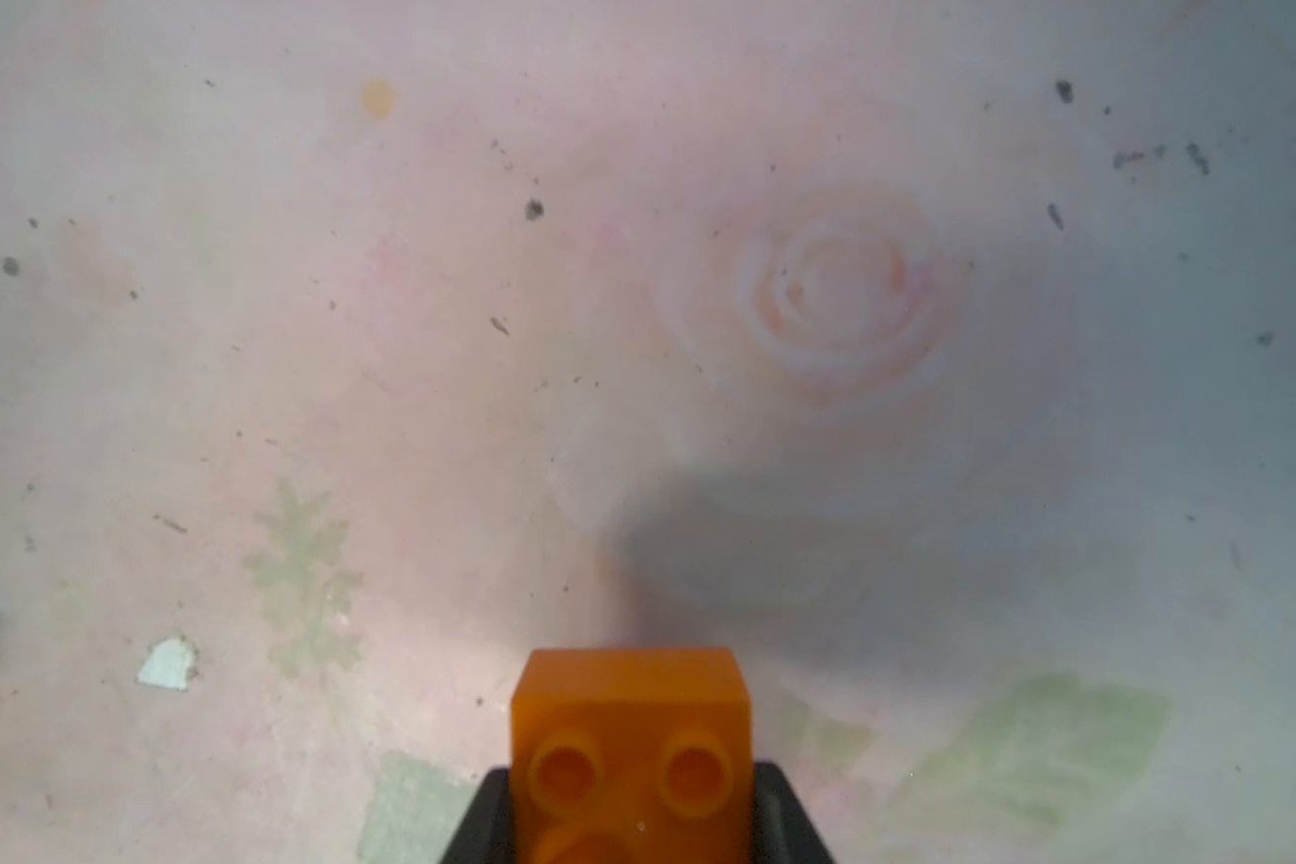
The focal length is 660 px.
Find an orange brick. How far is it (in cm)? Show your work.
Location: (629, 727)
Opposite edges: (515, 816), (751, 815)
Apparent size = √((751 − 515)² + (816 − 815)²) = 236 px
Real size ≈ 2.9 cm
Depth = focal length × real size ÷ apparent size = 660 × 2.9 ÷ 236 = 8.1 cm
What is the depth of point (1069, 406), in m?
0.122
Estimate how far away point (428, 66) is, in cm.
11.8
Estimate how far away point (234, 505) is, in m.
0.125
